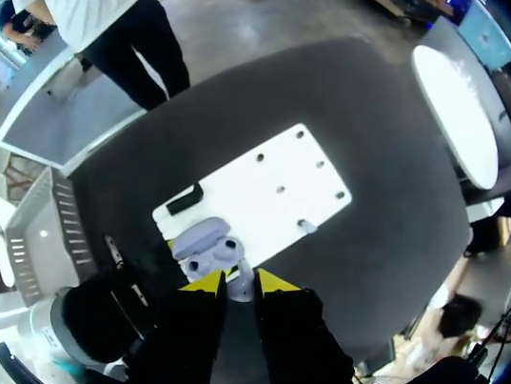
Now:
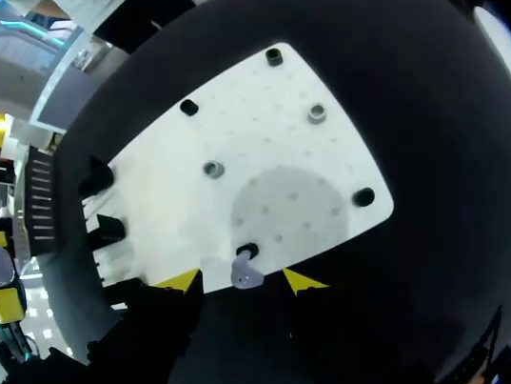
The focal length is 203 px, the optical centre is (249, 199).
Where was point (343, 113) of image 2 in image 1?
[331, 163]
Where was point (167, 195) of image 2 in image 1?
[254, 203]
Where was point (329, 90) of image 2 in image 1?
[325, 154]
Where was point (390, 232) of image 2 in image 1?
[352, 208]
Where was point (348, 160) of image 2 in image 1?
[334, 182]
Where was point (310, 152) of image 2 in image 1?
[320, 180]
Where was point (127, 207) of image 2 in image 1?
[219, 212]
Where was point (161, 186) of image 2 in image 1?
[249, 199]
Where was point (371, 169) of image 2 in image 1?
[343, 185]
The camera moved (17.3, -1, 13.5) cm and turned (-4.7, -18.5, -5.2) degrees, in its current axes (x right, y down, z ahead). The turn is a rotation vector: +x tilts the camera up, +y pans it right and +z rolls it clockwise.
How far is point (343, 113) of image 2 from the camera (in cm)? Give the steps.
Same point in image 1: (331, 163)
Lens distortion: too large to triangulate
Depth by eye ≈ 11.4 cm
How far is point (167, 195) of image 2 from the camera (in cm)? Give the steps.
Same point in image 1: (254, 203)
Lens distortion: small
Corrected for the turn = (254, 203) rotated by (4.7, 18.5, 5.2) degrees = (323, 190)
Shift in x = 323 − 167 = 156 px
Pixels from centre = 323 − 249 = 74 px
Depth = (focal length × move right − pixels from centre × move ahead) ÷ shift = (203 × 17.3 − 74 × 13.5) ÷ 156 = (3511.9 − 999) ÷ 156 = 2512.9 ÷ 156 = 16.1 cm
